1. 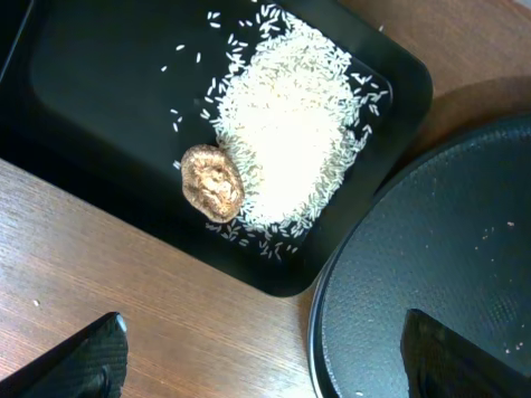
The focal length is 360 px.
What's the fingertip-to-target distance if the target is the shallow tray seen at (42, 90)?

24.6 centimeters

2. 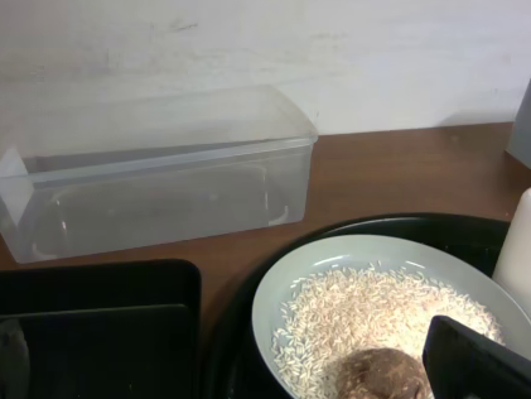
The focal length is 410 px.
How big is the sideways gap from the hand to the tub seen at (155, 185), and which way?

left: 6.5 centimeters

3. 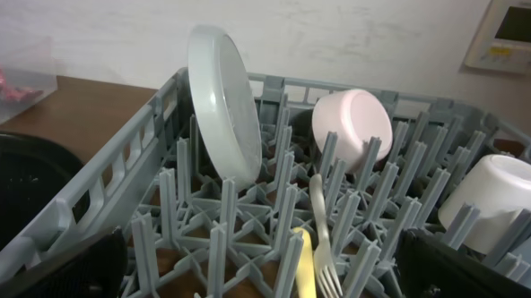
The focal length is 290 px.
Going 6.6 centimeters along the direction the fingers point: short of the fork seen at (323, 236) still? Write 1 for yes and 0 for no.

1

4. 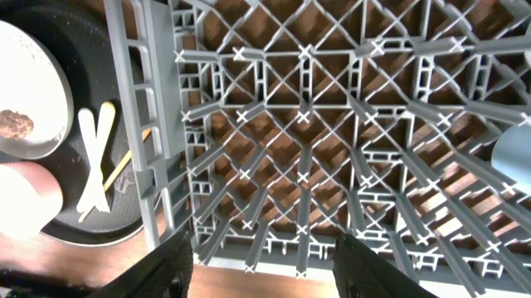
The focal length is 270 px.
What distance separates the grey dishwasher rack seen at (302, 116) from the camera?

23.8 centimeters

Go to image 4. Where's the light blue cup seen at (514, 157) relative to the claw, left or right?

right

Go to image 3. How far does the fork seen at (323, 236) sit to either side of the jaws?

right: 5.9 centimeters

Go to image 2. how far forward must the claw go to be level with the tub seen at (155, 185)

25.8 centimeters

